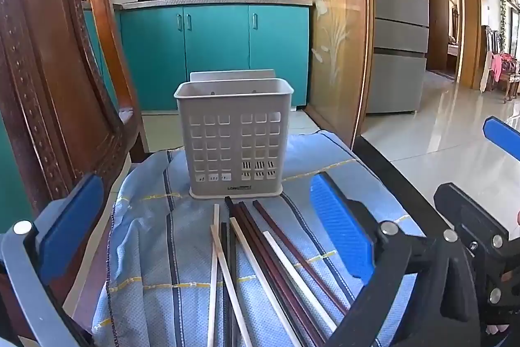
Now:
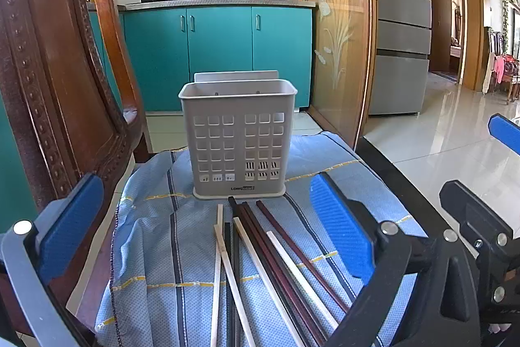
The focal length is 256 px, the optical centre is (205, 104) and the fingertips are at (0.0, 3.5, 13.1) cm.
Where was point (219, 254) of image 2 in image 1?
[216, 254]
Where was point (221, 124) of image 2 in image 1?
[217, 124]
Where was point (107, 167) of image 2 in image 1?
[102, 168]
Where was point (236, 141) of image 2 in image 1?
[232, 140]
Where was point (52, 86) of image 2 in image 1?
[47, 87]
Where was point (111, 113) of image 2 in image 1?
[106, 114]
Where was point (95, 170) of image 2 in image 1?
[94, 170]
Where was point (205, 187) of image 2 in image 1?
[201, 187]
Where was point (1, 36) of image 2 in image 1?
out of view
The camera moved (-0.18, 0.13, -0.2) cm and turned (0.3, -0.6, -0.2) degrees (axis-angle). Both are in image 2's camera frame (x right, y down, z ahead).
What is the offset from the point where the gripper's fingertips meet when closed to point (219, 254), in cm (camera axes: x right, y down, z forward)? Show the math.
Same point in image 1: (216, 254)
Lens distortion: too large to triangulate
Depth ≈ 25.6 cm
Right of the camera ≈ 1.6 cm
Down from the camera ≈ 17.1 cm
Offset = (right, down, depth) − fingertips = (1.6, 17.1, 25.6) − (0.0, 3.5, 13.1) = (1.6, 13.6, 12.5) cm
Between the fingers? no
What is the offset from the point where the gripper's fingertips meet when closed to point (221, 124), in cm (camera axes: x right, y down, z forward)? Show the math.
Same point in image 1: (217, 124)
Lens distortion: small
With the camera's turn undone = (217, 124) rotated by (-0.3, 0.6, 0.2) degrees = (220, 125)
Disparity in x = 220 − 221 = -1 px, too small to triangulate
Depth ≈ 32.7 cm
Right of the camera = (x − centre x) × depth ÷ focal length = (221 − 205) × 32.7 ÷ 256 = 2.0 cm
Down from the camera = (y − centre y) × depth ÷ focal length = (124 − 104) × 32.7 ÷ 256 = 2.6 cm
Offset = (right, down, depth) − fingertips = (2.0, 2.6, 32.7) − (0.0, 3.5, 13.1) = (2.0, -0.9, 19.6) cm
Between the fingers? no
